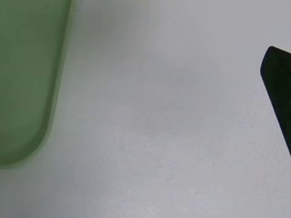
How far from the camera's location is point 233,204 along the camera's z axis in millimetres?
285

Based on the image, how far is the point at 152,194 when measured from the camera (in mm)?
277

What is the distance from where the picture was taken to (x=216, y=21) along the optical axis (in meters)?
0.275

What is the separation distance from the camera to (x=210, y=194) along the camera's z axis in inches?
11.13

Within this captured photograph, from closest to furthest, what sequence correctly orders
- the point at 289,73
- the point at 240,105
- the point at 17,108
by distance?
the point at 289,73, the point at 17,108, the point at 240,105

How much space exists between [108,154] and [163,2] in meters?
0.107

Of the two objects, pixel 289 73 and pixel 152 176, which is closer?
pixel 289 73

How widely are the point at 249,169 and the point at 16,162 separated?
0.153 metres

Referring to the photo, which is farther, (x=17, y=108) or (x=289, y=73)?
(x=17, y=108)

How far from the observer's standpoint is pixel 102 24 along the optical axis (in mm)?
263

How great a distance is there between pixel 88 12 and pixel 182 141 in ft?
0.345

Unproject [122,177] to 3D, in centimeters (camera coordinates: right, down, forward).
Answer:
(-1.6, 4.5, 27.3)

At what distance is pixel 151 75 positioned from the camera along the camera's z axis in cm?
27.1

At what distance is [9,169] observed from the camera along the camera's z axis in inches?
10.25

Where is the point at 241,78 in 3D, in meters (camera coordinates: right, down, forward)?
(0.062, -0.021, 0.280)

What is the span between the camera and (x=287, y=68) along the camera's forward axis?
0.110 metres

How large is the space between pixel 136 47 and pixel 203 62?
0.148 ft

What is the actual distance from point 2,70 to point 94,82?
0.201ft

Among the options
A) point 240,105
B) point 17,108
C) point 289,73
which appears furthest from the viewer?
point 240,105

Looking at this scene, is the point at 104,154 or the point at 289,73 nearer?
the point at 289,73

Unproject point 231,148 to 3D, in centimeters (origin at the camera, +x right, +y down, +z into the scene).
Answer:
(5.5, 2.6, 28.3)

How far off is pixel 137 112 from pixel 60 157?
0.192 feet

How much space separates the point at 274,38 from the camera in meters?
0.282
